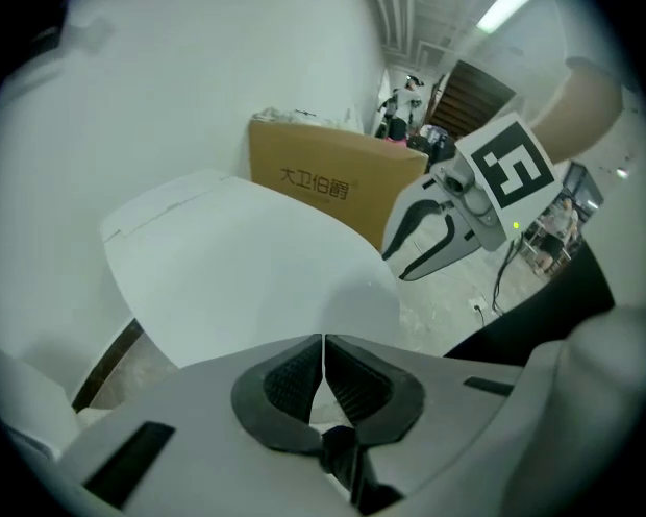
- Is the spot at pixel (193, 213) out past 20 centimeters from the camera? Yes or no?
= yes
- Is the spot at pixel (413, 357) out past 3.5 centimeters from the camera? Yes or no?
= yes
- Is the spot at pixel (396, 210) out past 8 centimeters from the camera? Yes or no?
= yes
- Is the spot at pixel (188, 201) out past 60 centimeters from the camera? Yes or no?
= no
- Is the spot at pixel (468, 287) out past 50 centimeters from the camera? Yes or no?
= yes
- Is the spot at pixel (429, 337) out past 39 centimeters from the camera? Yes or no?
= yes
